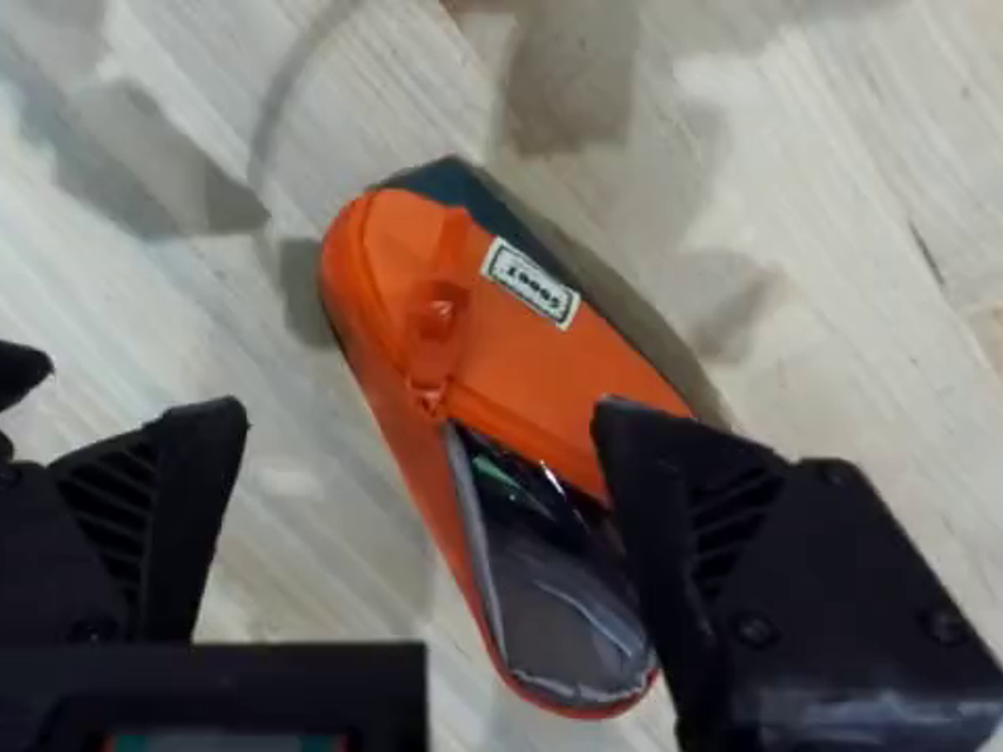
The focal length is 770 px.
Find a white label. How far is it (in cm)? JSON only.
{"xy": [510, 268], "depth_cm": 26.5}
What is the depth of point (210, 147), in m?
0.304
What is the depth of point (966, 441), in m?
0.317
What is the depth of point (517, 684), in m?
0.274
